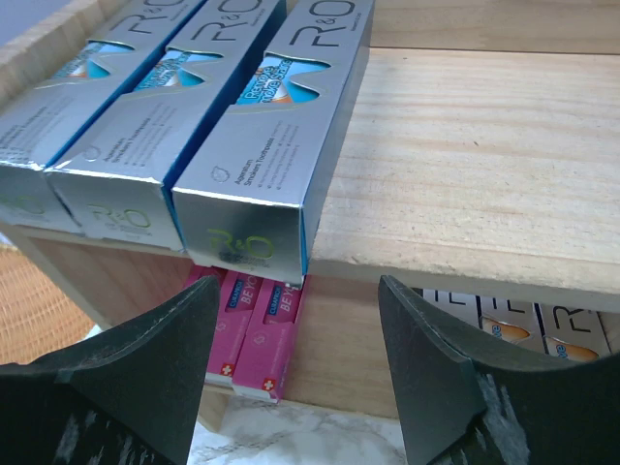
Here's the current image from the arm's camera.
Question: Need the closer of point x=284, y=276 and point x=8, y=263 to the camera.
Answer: That would be point x=284, y=276.

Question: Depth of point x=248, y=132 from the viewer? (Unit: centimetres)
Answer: 14.8 cm from the camera.

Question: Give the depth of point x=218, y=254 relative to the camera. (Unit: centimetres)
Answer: 14.8 cm, roughly.

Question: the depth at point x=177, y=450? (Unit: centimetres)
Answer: Estimated at 10.4 cm.

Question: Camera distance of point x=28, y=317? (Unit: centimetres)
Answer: It's about 55.2 cm away.

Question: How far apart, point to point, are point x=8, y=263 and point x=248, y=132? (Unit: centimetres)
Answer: They're about 61.7 cm apart.

